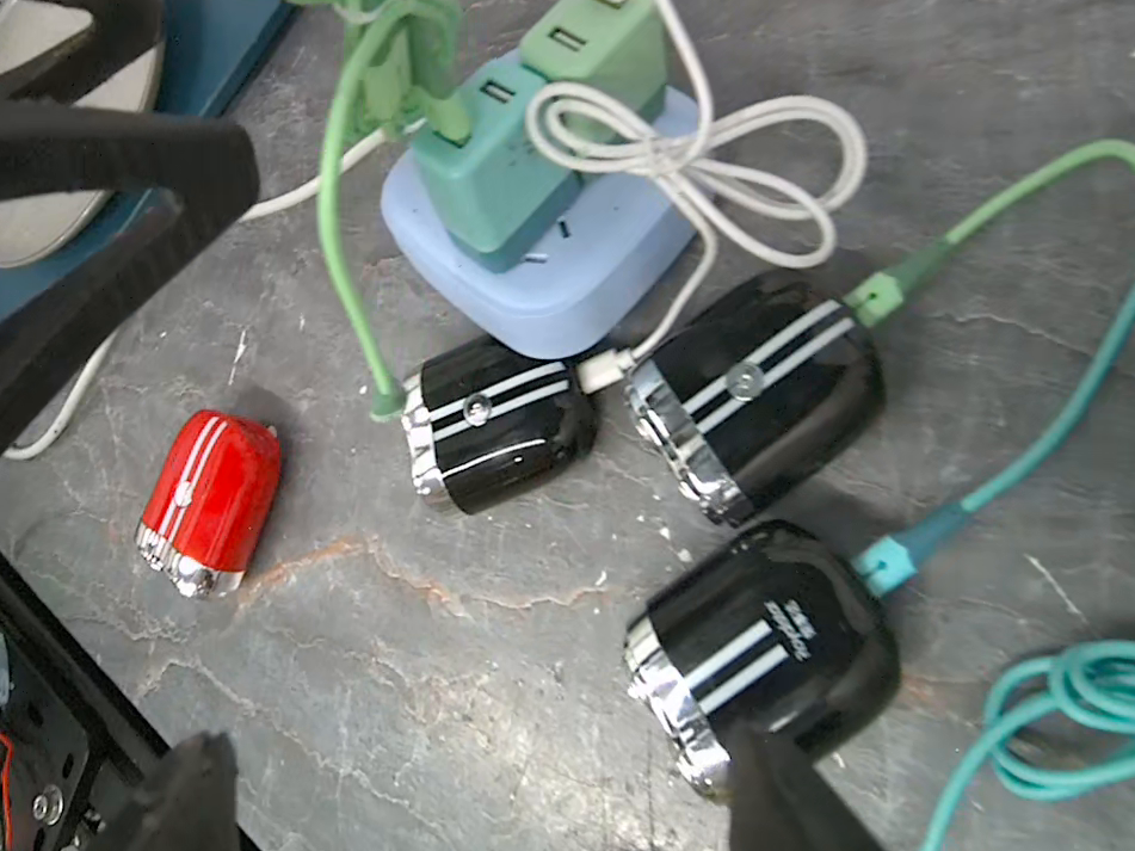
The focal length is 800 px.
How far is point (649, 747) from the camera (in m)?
0.258
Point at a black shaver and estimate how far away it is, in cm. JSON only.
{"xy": [760, 657], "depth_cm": 21.7}
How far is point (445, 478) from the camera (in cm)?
28.0
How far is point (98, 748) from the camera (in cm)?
37.5
